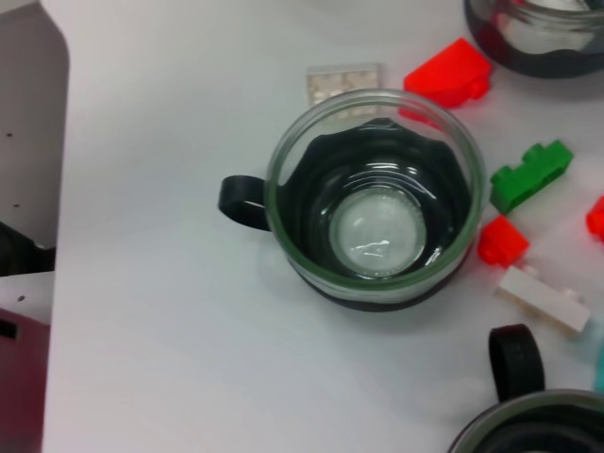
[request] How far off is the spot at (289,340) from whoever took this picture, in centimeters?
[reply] I'd estimate 23.3cm.
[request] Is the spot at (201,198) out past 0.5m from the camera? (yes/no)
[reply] no
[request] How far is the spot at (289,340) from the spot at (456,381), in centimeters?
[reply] About 6.7cm apart.
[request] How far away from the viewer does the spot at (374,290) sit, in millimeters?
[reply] Roughly 196mm from the viewpoint.
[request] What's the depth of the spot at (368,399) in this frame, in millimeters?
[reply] Close to 220mm.
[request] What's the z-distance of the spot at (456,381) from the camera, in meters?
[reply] It's 0.217m away.
